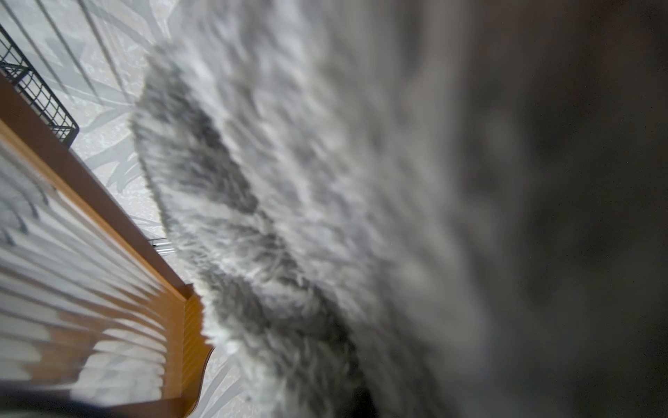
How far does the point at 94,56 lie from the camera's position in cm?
30.6

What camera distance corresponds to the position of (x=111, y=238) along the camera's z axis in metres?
0.169

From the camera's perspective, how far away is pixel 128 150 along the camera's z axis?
0.425 metres

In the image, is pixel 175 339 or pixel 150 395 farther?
pixel 175 339

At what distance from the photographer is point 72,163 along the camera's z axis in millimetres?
134

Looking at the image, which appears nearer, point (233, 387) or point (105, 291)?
point (105, 291)

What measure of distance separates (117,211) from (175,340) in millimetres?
175

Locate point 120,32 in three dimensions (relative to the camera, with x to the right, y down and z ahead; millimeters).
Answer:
(-257, -207, 291)

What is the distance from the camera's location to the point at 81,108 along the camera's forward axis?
0.353m

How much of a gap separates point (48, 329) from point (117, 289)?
5.7 centimetres

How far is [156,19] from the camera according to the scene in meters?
0.288

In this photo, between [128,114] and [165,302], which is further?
[128,114]

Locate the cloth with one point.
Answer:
(289,181)

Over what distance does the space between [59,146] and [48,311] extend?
3.15 inches

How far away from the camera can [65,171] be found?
12.9cm

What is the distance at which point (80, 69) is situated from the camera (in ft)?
1.032

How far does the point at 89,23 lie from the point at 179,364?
394 mm

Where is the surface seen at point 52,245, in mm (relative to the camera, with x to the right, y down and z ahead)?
(-140, 17, 120)
